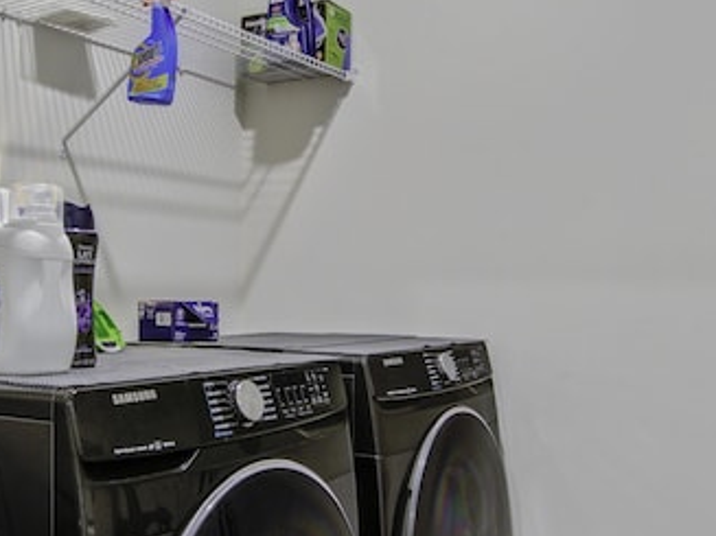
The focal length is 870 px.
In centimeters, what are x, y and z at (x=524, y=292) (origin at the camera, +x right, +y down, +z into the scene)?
(41, 6, 218)

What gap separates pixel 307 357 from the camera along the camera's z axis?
1.59 meters

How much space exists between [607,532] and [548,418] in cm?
29

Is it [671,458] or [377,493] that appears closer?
[377,493]

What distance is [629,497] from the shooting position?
206 cm

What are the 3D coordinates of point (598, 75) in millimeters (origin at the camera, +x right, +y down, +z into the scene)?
(572, -460, 2115)

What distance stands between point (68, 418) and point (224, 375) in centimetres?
30

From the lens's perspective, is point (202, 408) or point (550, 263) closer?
point (202, 408)

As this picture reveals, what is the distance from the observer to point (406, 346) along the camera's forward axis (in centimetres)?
188

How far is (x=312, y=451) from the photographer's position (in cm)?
139

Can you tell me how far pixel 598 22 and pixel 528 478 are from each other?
1119mm

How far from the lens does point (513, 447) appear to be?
7.21 ft

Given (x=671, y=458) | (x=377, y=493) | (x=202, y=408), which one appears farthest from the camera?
(x=671, y=458)

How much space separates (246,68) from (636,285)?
4.01 feet

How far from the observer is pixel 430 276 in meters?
2.30

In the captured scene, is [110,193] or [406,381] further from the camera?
[110,193]

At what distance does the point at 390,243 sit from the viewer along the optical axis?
2.36 metres

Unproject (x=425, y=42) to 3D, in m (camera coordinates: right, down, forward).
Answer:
(0.18, -0.60, 2.33)

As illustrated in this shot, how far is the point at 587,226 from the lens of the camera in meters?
2.11

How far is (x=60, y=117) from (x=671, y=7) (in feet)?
4.70

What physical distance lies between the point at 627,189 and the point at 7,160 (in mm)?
1412

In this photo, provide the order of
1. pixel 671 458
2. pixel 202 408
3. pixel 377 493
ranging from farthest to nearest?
pixel 671 458 > pixel 377 493 > pixel 202 408

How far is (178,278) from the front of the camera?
2.35m
